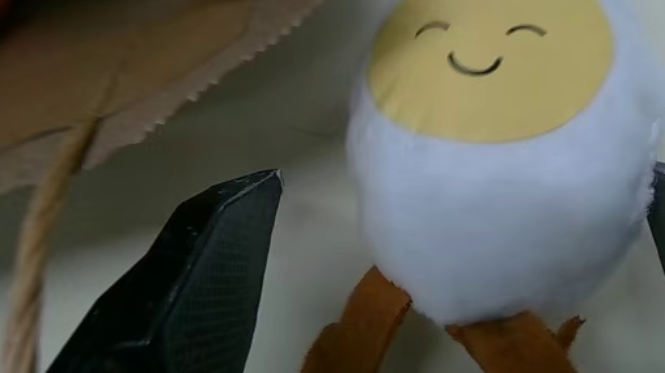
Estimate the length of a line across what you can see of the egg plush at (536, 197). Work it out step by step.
Actual size: about 5.3 cm
Edges: (355, 177), (645, 210)
Apparent size = sqrt((645 - 355)^2 + (210 - 177)^2) = 292 px
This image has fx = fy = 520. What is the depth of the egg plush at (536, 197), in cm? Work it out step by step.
Distance = focal length * actual size / apparent size = 520 * 5.3 / 292 = 9.4 cm
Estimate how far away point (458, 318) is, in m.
0.086
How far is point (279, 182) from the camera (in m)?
0.106
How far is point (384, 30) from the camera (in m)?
0.118
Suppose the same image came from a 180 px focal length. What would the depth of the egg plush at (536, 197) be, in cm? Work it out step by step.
Distance = focal length * actual size / apparent size = 180 * 5.3 / 292 = 3.3 cm
